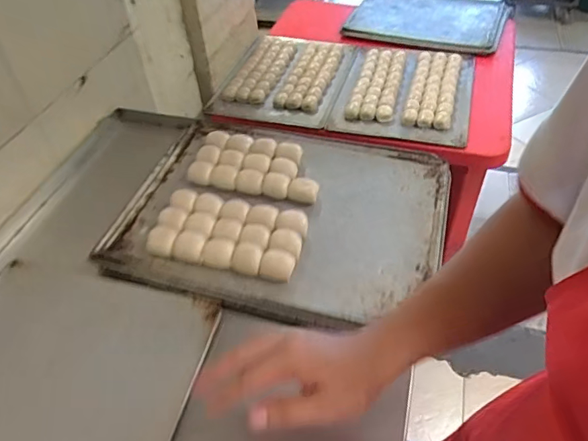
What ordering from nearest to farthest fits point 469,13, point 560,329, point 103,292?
point 560,329 < point 103,292 < point 469,13

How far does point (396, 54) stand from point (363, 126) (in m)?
0.368

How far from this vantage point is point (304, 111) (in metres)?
1.212

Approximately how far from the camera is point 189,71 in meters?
1.200

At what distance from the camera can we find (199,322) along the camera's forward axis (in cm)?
57.0

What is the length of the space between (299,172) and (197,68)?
67.7cm

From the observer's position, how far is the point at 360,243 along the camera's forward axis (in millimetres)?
653

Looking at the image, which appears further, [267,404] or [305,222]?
[305,222]

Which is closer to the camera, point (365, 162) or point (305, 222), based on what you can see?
point (305, 222)

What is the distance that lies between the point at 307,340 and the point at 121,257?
351 mm

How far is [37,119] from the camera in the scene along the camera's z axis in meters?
0.722

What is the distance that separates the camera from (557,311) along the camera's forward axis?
261 millimetres

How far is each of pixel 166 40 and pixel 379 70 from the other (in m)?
0.601

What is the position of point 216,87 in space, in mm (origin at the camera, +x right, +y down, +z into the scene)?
(-225, -387, 1302)

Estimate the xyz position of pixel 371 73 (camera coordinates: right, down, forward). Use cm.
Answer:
(22.1, -42.2, 130.6)

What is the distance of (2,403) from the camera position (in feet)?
1.628

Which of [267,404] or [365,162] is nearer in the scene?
[267,404]

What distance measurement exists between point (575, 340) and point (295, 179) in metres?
0.512

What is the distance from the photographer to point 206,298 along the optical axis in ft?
1.938

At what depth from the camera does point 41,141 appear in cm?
75.1

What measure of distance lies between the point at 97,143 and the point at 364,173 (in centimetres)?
53.2

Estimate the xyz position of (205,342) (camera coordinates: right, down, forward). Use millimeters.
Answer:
(-108, 148, 543)

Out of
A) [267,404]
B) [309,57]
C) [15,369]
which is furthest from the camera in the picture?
[309,57]
